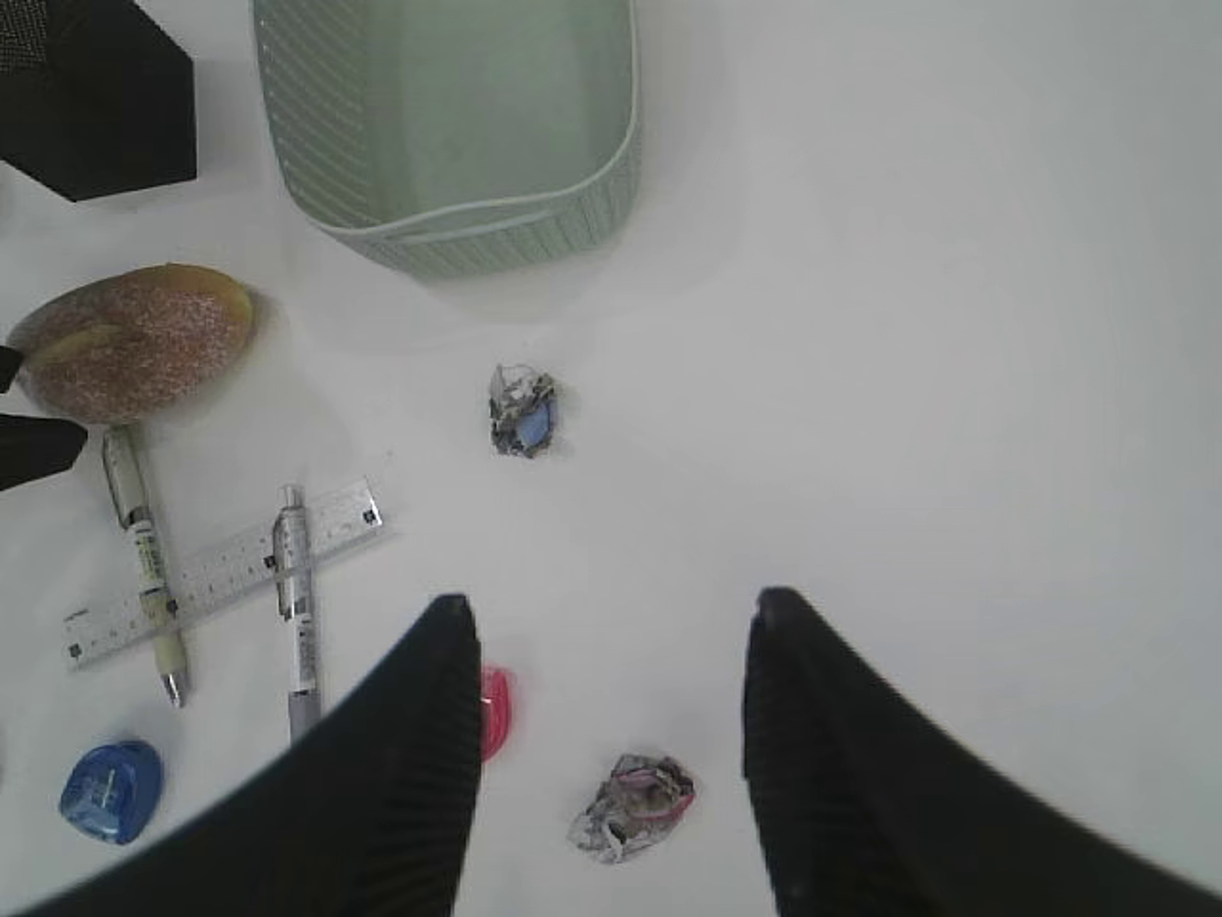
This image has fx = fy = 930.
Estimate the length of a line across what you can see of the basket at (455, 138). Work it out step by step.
Physical size ≈ 15.3 cm
Opposite edges: (273, 139), (638, 139)
Size in the image = 638 - 273 = 365 px
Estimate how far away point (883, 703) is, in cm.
8.8
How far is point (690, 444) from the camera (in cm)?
42.8
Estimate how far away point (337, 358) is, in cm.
46.1
